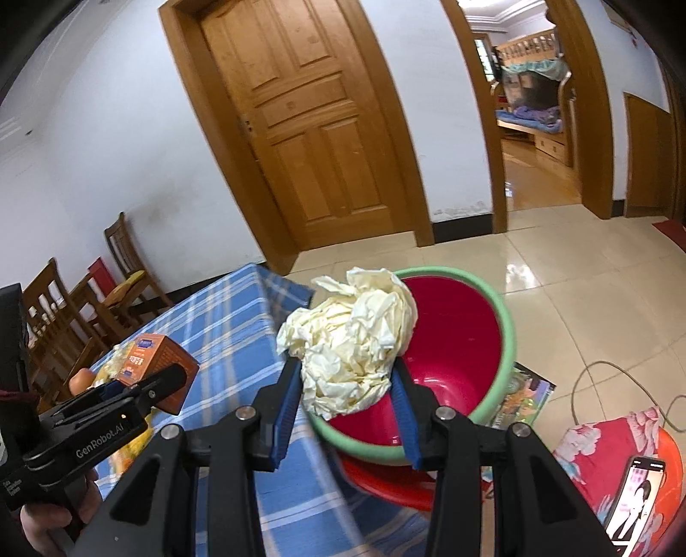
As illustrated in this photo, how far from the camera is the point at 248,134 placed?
1.28 meters

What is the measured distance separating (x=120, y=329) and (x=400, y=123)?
185.5 centimetres

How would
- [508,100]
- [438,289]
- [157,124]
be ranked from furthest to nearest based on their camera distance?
[508,100]
[157,124]
[438,289]

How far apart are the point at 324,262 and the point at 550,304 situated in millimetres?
1219

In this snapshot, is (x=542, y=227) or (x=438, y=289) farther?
(x=542, y=227)

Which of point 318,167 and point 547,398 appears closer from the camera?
point 547,398

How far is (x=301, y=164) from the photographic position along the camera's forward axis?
1382mm

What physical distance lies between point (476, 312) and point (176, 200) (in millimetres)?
1711

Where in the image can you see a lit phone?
(635,497)

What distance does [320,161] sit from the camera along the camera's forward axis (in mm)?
1357

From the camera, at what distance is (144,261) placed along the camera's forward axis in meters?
1.65

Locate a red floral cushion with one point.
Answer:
(600, 446)

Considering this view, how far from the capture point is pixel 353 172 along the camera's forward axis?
137.0cm

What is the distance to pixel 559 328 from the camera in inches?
27.63

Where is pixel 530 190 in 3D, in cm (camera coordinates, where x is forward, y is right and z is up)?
(154.5, 145.3, 83.8)

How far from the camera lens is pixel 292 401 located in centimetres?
9.1

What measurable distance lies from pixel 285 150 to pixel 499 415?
1565mm

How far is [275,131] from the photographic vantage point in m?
1.26

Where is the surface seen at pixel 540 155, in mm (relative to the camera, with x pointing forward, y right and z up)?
(2221, 2445, 1768)
